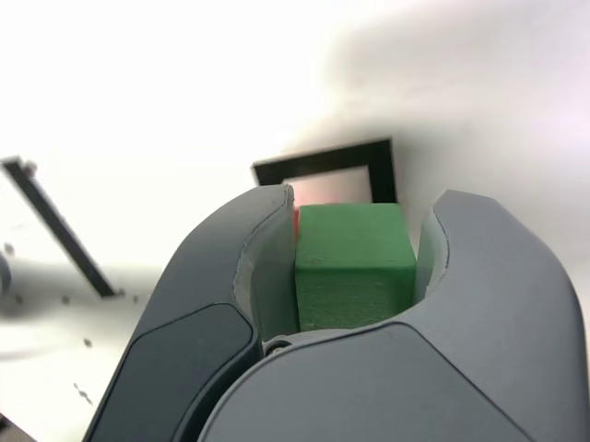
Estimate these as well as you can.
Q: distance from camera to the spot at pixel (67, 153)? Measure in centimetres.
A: 26.2 cm
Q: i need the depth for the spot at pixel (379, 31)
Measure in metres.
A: 0.202 m
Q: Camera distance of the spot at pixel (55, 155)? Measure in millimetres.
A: 264 mm
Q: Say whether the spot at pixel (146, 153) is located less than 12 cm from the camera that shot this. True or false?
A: false
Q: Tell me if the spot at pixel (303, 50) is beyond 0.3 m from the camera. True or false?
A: false
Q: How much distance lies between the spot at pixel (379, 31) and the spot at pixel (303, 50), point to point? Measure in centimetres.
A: 4.4 cm
